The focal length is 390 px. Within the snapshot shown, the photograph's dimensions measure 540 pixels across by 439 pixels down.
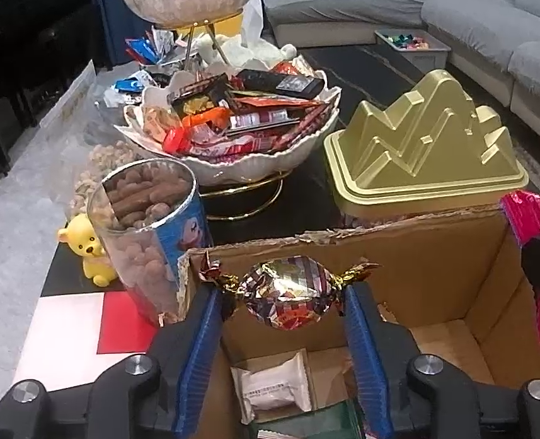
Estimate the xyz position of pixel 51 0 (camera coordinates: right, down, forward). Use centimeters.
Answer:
(-115.6, -111.4, 154.9)

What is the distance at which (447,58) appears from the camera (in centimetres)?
149.1

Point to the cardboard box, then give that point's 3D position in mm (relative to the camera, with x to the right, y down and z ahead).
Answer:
[469,263], at (153, 36, 271)

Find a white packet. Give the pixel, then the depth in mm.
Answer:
(278,386), 277 mm

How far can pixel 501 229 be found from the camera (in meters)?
0.248

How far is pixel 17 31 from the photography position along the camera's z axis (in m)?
1.254

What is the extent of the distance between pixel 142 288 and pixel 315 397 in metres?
0.174

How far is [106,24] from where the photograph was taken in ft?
7.026

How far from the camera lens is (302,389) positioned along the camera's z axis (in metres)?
0.275

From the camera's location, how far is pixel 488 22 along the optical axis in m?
1.146

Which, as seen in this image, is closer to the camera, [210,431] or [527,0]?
[210,431]

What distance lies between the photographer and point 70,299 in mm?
400

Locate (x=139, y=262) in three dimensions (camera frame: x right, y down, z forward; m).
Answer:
(-0.106, 0.036, 0.301)

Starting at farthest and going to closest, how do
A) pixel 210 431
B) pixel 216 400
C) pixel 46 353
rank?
pixel 46 353
pixel 216 400
pixel 210 431

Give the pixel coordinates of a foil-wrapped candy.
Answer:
(295,290)

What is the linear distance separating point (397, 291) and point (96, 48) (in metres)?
2.567

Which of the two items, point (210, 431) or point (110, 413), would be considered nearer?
point (110, 413)

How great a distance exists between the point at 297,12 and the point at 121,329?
5.456ft

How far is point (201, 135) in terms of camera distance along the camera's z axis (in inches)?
17.17

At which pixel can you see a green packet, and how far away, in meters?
(324, 436), 0.254 meters

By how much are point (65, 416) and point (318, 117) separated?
1.371 feet
